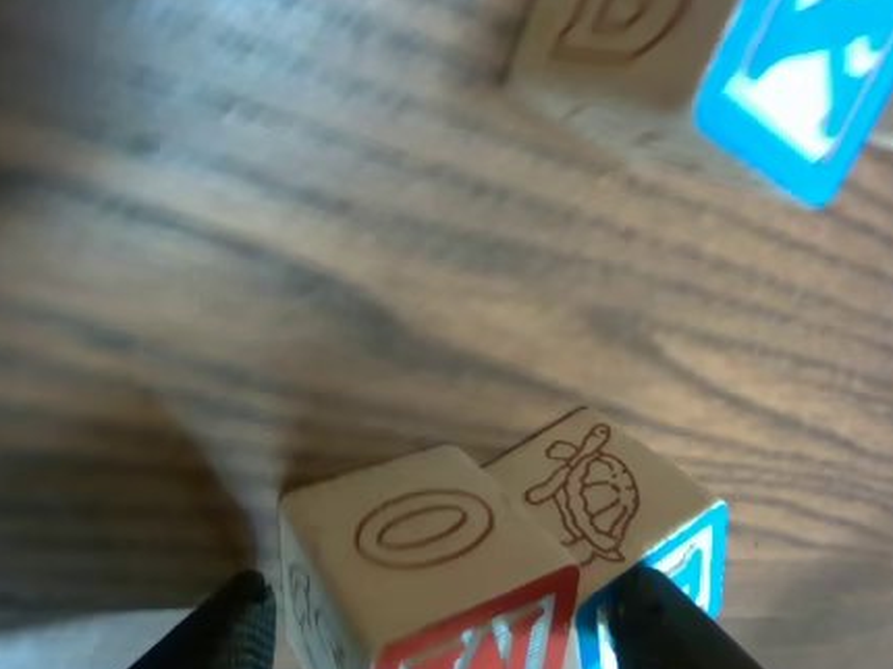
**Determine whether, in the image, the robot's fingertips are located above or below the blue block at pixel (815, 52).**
Below

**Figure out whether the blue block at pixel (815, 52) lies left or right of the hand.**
Right

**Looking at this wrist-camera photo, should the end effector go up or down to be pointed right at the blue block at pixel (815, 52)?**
Up

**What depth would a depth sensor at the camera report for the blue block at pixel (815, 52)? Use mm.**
~68 mm

